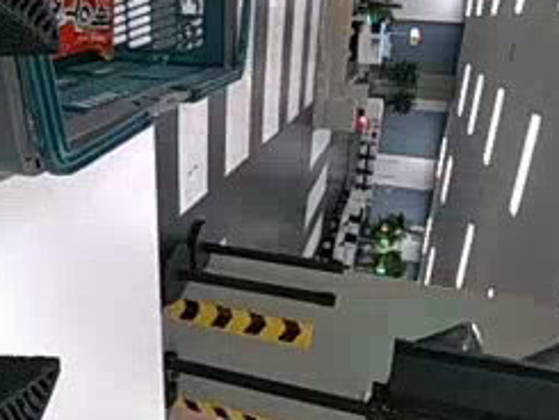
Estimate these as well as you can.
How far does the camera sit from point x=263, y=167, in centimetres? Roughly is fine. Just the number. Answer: 443
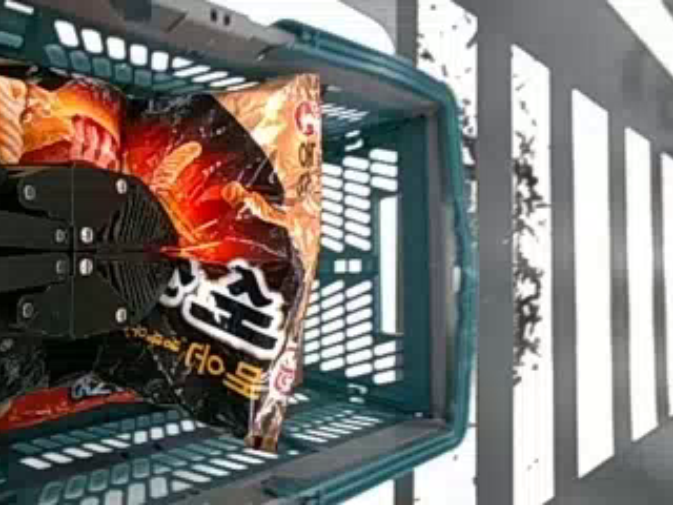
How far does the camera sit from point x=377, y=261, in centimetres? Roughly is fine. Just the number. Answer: 30
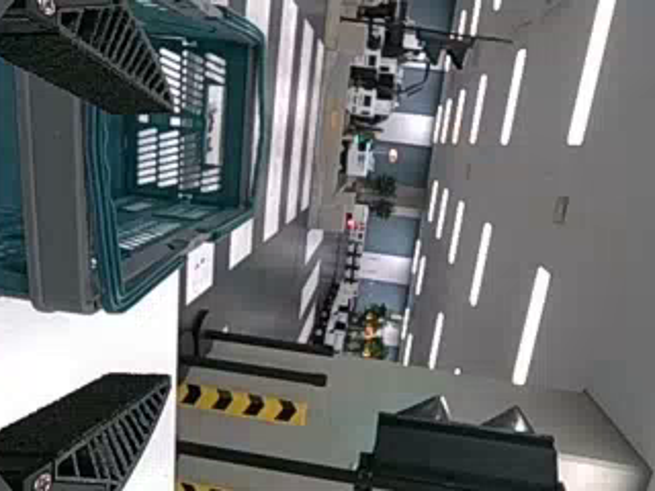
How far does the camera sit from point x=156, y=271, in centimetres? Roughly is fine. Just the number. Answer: 31
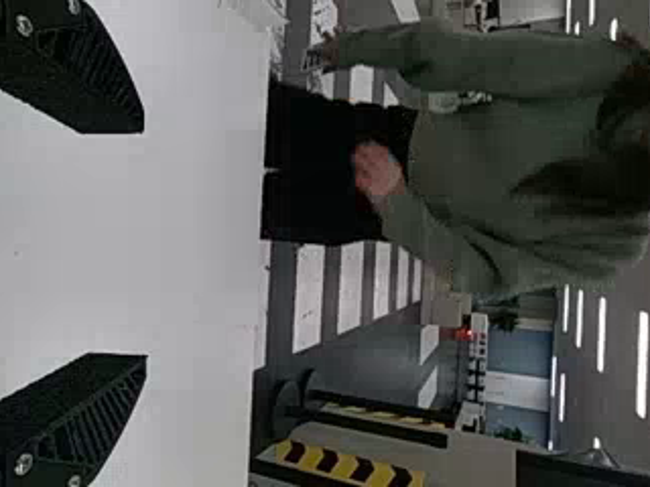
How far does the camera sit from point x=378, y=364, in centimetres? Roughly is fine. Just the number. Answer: 441
